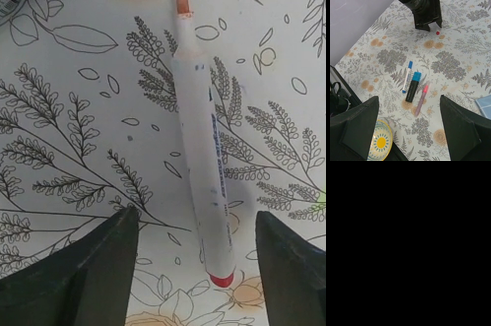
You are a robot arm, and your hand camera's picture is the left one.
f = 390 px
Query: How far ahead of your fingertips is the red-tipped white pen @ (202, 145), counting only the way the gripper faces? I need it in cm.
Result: Approx. 1.4 cm.
